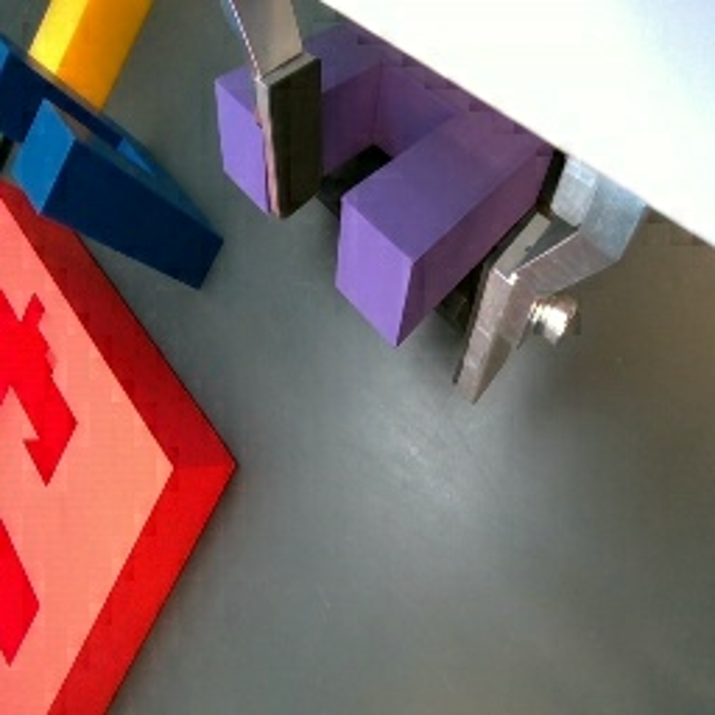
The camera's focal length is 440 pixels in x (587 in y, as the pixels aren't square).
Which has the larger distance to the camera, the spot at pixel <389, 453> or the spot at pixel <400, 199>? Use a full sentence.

From the camera's viewpoint, the farther of the spot at pixel <389, 453> and the spot at pixel <400, 199> is the spot at pixel <389, 453>.

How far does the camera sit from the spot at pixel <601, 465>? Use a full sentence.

Looking through the camera, the spot at pixel <601, 465> is about 18.7 centimetres away.

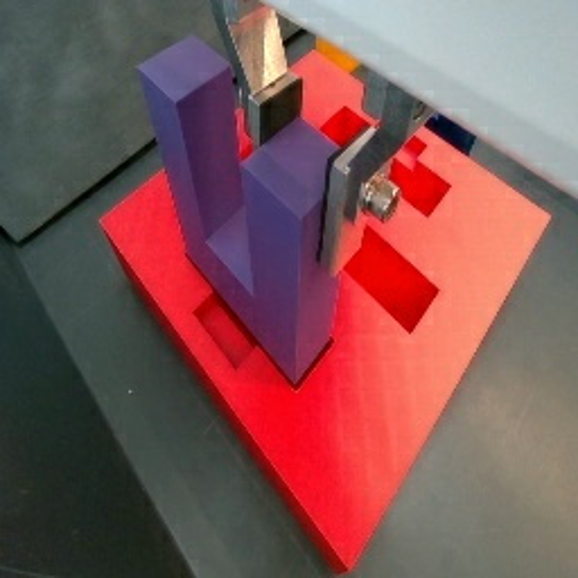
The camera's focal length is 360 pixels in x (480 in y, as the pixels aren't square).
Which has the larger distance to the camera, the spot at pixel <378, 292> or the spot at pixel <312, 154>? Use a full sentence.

From the camera's viewpoint, the farther of the spot at pixel <378, 292> and the spot at pixel <312, 154> is the spot at pixel <378, 292>.

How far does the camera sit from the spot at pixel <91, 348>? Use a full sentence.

Looking through the camera, the spot at pixel <91, 348> is about 26.8 centimetres away.

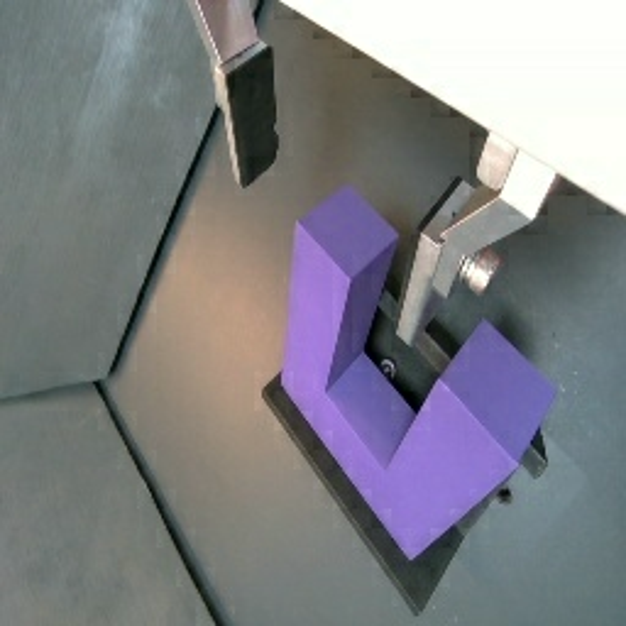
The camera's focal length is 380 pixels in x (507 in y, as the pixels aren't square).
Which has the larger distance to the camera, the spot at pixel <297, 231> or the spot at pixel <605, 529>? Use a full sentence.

From the camera's viewpoint, the farther of the spot at pixel <297, 231> and the spot at pixel <605, 529> is the spot at pixel <605, 529>.

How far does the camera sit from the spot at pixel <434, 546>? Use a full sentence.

Looking through the camera, the spot at pixel <434, 546> is about 19.7 centimetres away.

